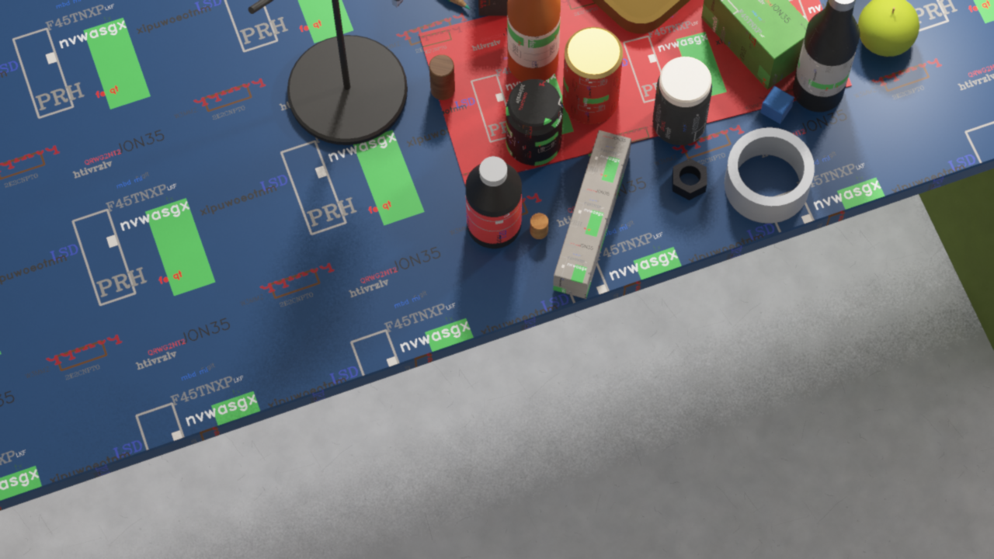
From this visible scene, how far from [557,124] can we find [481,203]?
0.454 feet

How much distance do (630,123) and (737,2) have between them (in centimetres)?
18.6

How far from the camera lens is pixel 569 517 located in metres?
3.486

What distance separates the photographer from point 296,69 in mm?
2783

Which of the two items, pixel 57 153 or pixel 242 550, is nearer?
pixel 57 153

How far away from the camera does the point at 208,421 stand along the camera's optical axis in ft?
8.630

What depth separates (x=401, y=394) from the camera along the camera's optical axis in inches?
140.21

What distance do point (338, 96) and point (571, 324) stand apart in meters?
0.930

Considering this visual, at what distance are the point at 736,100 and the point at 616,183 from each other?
0.645 feet

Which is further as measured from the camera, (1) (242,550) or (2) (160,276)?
(1) (242,550)

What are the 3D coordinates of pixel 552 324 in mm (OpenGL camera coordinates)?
(84, -68, -3603)

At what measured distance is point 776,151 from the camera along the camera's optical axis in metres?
2.739

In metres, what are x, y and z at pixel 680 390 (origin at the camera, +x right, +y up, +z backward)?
(0.276, -0.167, -3.561)

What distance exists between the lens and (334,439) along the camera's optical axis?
3535 mm

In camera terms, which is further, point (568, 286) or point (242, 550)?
point (242, 550)

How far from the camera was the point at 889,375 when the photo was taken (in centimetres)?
356.9

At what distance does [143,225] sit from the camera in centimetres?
272.2
